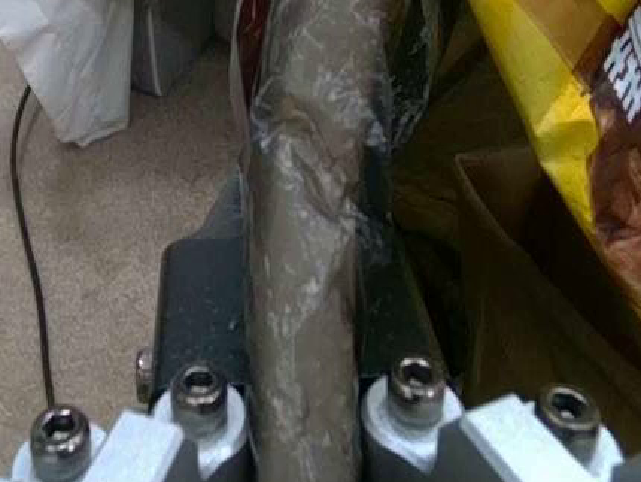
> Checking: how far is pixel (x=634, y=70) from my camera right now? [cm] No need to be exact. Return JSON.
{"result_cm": 15}
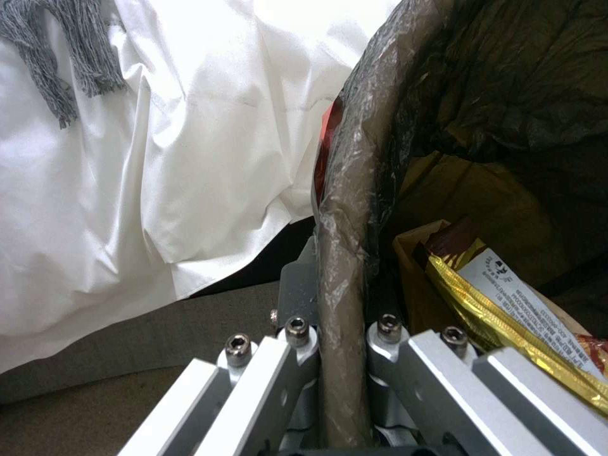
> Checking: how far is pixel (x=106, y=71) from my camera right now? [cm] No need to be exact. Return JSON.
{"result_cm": 27}
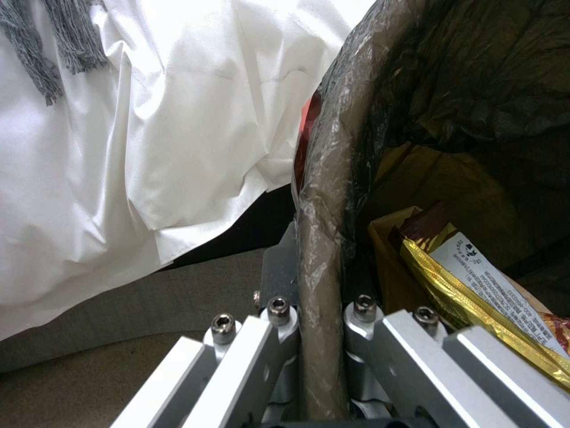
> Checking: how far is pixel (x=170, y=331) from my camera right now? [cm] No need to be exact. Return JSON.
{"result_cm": 57}
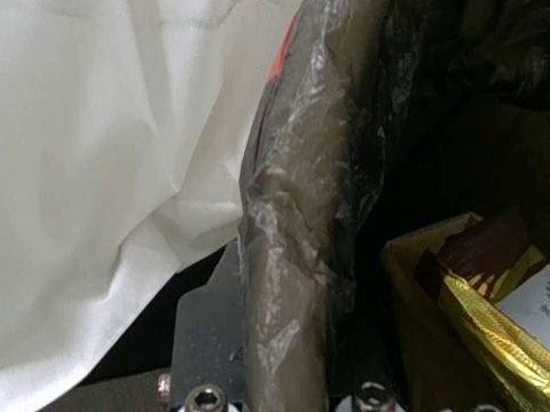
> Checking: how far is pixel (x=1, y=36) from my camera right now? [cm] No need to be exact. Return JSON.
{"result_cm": 19}
